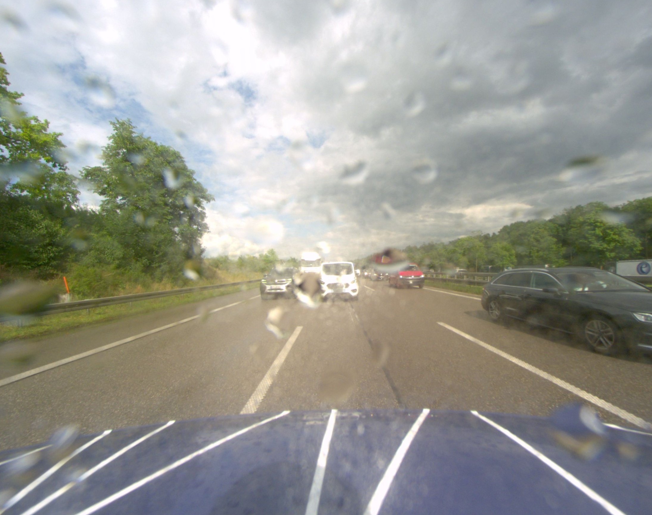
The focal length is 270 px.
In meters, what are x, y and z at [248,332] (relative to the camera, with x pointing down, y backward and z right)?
(2.10, -7.49, -2.12)

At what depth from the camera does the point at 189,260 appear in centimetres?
2867

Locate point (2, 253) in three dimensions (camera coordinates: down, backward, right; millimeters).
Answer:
(-104, -11751, -13310)

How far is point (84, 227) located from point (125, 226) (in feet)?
7.04

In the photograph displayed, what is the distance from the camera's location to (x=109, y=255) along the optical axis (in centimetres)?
1625

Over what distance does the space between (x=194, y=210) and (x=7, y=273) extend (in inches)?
639

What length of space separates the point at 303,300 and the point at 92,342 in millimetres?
9334

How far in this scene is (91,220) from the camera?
19.6 m

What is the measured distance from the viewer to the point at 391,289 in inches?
813

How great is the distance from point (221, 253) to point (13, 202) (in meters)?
31.6

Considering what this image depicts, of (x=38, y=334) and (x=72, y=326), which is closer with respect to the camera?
(x=38, y=334)

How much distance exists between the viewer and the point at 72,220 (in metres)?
15.6

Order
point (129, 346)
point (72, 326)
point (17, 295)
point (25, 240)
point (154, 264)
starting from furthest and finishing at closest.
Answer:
point (154, 264) > point (25, 240) > point (17, 295) > point (72, 326) > point (129, 346)

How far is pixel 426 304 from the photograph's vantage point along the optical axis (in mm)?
11889

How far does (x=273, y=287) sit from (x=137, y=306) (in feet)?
22.1

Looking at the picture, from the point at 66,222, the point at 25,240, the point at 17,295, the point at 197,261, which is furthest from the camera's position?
the point at 197,261

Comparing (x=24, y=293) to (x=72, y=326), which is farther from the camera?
(x=24, y=293)

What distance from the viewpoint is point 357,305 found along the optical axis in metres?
12.4

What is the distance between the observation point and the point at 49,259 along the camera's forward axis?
12703 millimetres

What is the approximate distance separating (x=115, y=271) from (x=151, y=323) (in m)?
8.92

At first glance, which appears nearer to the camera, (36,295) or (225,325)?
(225,325)

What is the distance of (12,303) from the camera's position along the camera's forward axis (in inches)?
403

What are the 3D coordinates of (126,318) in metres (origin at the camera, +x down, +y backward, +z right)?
(2.35, -10.56, -7.60)
